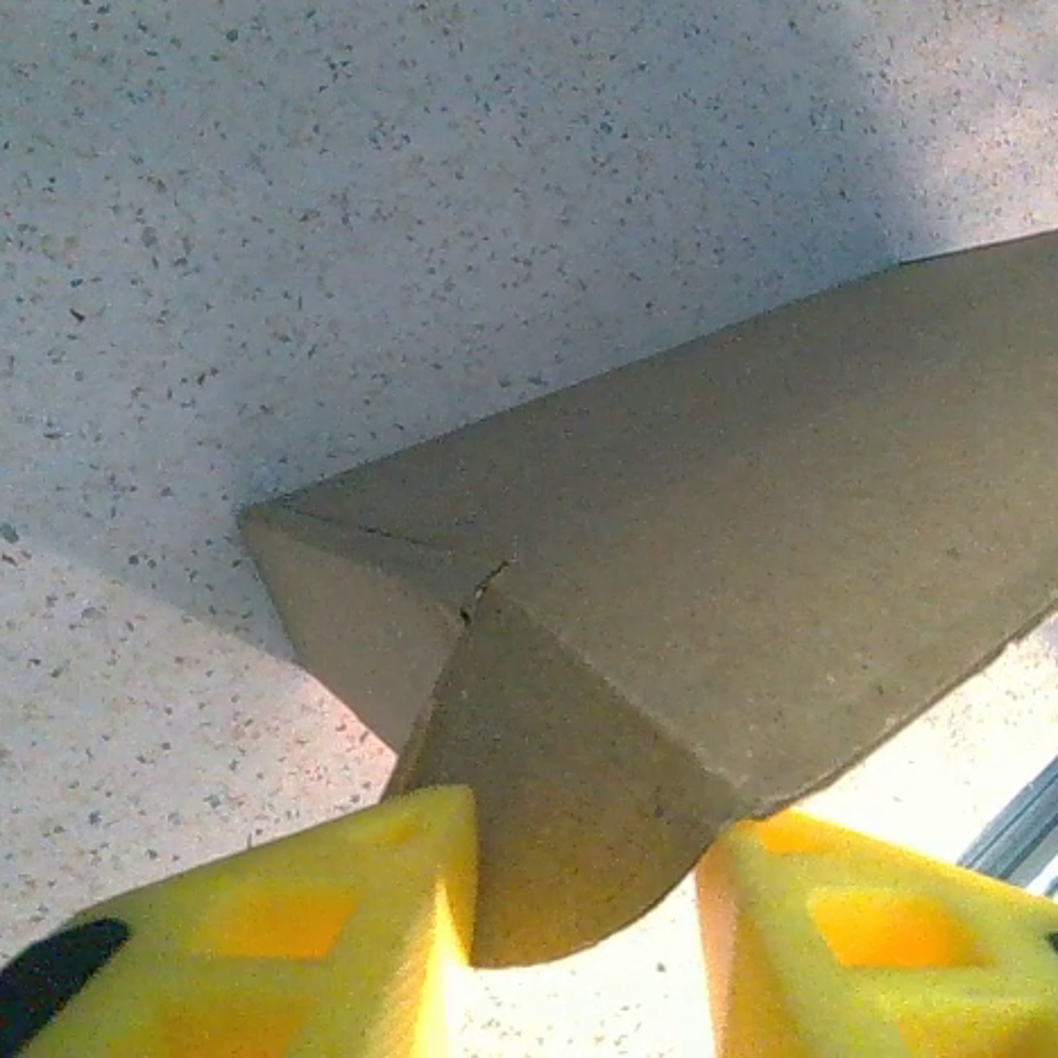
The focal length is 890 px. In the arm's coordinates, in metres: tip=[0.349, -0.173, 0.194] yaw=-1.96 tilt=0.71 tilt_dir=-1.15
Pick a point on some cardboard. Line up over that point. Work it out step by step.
Cardboard: pixel (676, 583)
Spot straight below the gripper: (575, 831)
Error right in the picture ≈ 0.024 m
Error up in the picture ≈ 0.025 m
Picture right, in the arm's axes = (cos(yaw), sin(yaw)) = (cos(-1.96), sin(-1.96)) = (-0.379, -0.925)
Picture up, in the arm's axes = (-sin(yaw), cos(yaw)) = (0.925, -0.379)
Move = error right * picture right + error up * picture up = 0.024 * (-0.379, -0.925) + 0.025 * (0.925, -0.379) = (0.014, -0.032) m
Target = tip + move = (0.349, -0.173) + (0.014, -0.032) = (0.363, -0.205) m
Length of the move = sqrt(0.014^2 + (-0.032)^2) = 0.035 m
Lined up before moving (within 0.02 m)? 0.035 >= 0.02, so no
